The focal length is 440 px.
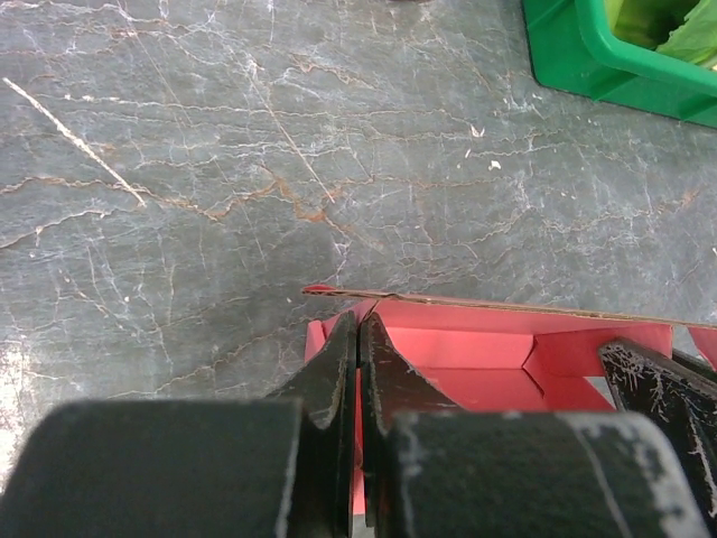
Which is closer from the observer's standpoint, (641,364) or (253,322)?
(641,364)

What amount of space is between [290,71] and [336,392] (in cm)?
19.8

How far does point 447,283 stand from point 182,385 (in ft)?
0.489

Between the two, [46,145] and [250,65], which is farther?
[250,65]

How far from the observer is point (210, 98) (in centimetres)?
20.9

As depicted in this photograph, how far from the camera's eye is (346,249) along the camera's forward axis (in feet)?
0.749

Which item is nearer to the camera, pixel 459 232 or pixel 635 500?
pixel 635 500

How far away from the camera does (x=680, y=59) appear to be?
0.321m

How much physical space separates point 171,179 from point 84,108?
0.145 ft

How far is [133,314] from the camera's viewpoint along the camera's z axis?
0.179 metres

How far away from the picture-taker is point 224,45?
21.6 centimetres

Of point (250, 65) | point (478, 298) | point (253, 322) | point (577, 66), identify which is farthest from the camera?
point (577, 66)

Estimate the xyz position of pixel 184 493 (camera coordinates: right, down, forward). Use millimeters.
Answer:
(-12, 15, 30)

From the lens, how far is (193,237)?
19.5 cm

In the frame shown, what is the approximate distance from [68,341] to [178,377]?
43 mm

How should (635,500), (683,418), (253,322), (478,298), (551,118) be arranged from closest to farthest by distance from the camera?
(635,500)
(683,418)
(253,322)
(478,298)
(551,118)

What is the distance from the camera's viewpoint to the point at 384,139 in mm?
251

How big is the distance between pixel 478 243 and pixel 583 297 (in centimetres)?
9.7

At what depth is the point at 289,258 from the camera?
0.214 meters

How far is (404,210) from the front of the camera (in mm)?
249

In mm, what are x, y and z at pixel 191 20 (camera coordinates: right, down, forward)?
(-85, -121, 211)

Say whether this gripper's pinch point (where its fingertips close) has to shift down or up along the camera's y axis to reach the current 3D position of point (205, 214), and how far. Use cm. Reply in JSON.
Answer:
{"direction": "up", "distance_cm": 4.5}

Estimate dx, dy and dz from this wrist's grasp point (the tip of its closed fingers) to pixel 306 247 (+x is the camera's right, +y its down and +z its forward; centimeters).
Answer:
(-2.7, -3.1, 6.9)

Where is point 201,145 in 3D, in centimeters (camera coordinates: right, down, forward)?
(-7.6, -5.8, 20.3)

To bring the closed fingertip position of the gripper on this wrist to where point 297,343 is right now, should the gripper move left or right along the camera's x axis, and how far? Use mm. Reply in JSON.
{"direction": "left", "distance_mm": 30}

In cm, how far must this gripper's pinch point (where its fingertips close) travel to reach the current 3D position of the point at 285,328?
6.8

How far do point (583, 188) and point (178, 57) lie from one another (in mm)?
282
